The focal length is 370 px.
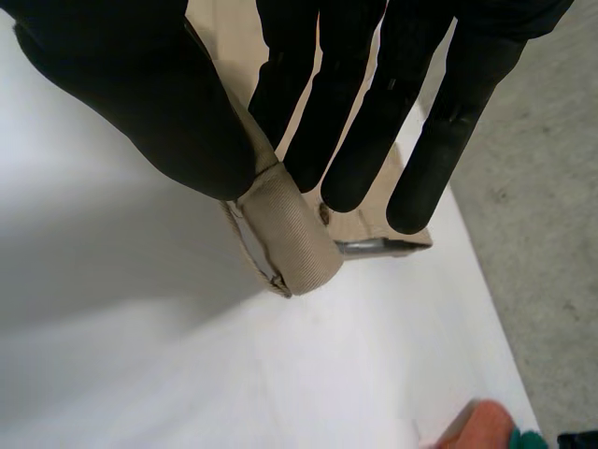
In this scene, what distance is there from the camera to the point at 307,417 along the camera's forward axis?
25.4 cm

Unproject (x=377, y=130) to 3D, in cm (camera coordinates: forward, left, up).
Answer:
(12.8, -2.9, 3.2)

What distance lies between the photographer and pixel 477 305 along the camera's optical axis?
0.582 m

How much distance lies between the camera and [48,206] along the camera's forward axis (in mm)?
179

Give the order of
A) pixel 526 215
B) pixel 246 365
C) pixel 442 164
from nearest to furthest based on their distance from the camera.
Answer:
pixel 442 164 → pixel 246 365 → pixel 526 215

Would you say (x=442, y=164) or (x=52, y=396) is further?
(x=52, y=396)

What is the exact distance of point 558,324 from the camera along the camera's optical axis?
0.590 metres

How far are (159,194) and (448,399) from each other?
1.235 ft

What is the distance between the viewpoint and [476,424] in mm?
374

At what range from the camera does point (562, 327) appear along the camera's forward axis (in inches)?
23.08

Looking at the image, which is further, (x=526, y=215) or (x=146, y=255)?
(x=526, y=215)

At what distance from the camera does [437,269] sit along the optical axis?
0.502 m

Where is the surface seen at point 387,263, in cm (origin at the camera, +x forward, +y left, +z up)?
(40.3, -10.0, -4.6)

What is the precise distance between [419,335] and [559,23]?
0.528 meters

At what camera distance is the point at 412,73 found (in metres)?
0.123

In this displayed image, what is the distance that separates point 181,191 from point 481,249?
0.585m

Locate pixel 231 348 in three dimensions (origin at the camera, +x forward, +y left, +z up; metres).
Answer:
(0.228, 0.040, -0.079)

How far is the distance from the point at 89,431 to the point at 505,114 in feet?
2.265

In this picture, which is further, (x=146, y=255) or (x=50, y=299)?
(x=146, y=255)

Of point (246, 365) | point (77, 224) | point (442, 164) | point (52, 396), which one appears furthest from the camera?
point (246, 365)

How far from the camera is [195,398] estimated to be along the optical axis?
7.92 inches

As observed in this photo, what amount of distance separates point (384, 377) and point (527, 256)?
421mm

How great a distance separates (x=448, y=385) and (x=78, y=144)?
0.430 m
